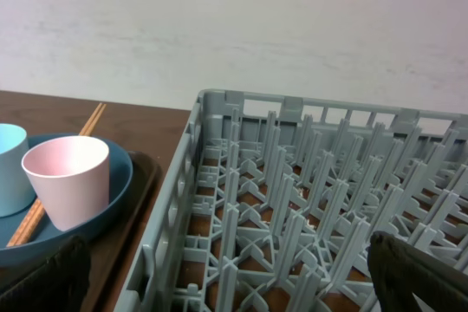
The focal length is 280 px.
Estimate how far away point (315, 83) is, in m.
0.573
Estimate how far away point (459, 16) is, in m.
0.495
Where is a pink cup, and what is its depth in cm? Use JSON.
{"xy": [66, 164], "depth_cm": 30.6}
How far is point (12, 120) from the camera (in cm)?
51.6
